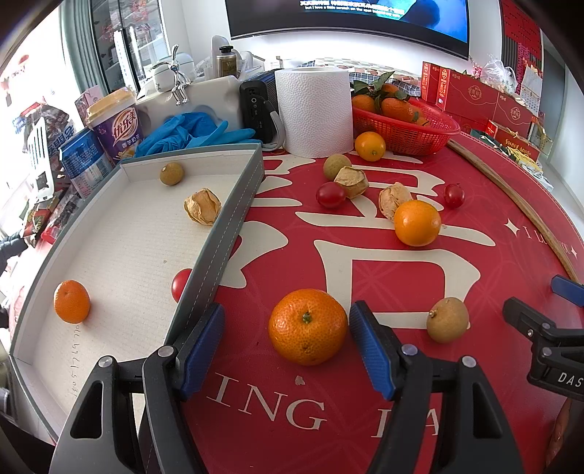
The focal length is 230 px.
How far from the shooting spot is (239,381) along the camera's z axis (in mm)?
103

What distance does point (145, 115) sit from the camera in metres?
0.239

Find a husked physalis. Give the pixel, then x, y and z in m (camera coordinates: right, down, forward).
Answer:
(203, 206), at (-0.063, -0.032, 0.160)

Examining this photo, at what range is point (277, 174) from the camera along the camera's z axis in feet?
0.716

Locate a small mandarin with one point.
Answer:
(72, 302)

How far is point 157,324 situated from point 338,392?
11.7 centimetres

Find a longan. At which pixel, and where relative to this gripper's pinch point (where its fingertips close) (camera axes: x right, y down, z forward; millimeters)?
(172, 173), offset (-123, -116, 79)

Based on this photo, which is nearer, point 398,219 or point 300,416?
point 300,416

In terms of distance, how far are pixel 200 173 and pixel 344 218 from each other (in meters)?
0.163

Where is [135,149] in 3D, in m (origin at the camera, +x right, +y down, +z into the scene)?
(-0.213, -0.140, 0.240)

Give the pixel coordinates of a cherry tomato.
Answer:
(181, 284)

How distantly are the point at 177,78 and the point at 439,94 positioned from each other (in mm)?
1487

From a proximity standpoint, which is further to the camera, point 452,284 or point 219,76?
point 219,76

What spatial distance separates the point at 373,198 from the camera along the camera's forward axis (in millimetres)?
184

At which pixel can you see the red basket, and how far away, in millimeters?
(412, 135), 194 millimeters

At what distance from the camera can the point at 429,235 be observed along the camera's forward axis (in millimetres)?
130

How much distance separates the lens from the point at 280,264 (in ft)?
0.489

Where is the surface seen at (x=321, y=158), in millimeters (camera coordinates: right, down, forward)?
(39, -99, 232)

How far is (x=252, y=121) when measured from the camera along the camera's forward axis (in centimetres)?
24.2

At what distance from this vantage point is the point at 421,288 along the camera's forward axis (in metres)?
0.126

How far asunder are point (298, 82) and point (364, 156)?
0.337 ft

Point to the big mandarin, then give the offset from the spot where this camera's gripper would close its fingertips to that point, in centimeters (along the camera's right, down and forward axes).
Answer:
(307, 326), offset (0.9, -0.1, -3.8)

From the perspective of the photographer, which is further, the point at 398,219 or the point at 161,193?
the point at 161,193
